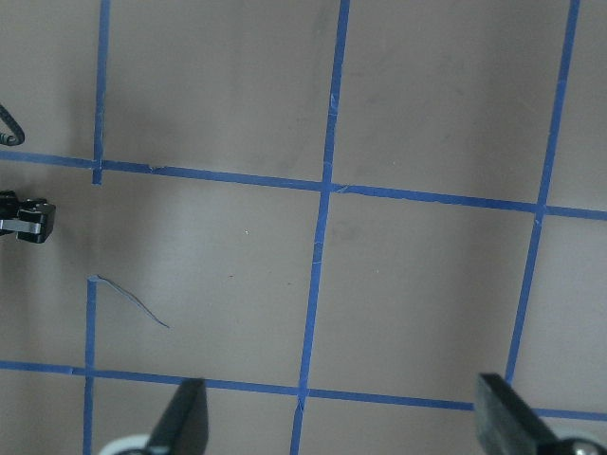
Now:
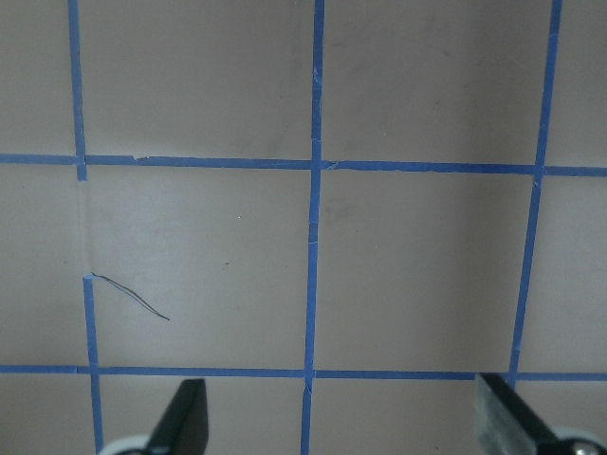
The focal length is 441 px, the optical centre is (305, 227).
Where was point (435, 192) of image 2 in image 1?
[439, 223]
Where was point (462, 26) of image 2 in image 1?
[475, 66]
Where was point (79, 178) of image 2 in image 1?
[93, 182]
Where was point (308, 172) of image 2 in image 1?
[318, 193]
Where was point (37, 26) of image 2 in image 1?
[68, 33]
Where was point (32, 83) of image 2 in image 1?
[58, 87]
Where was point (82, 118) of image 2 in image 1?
[102, 125]
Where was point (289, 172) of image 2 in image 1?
[299, 192]
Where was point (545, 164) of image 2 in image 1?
[547, 203]
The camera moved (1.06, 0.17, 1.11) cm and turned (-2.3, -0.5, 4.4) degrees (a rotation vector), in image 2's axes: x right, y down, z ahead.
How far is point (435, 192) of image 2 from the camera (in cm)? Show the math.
Same point in image 1: (439, 223)
Lens distortion: small
With the camera's turn undone = (439, 223) rotated by (2.3, 0.5, -4.4) degrees = (442, 195)
Parallax in x = 442 - 435 = 7 px, too small to triangulate
Depth by eye ~ 47.3 cm
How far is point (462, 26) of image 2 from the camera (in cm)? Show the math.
Same point in image 1: (475, 66)
Lens distortion: small
With the camera's turn undone = (475, 66) rotated by (2.3, 0.5, -4.4) degrees = (468, 32)
Parallax in x = 468 - 462 = 6 px, too small to triangulate
Depth by eye ~ 44.1 cm
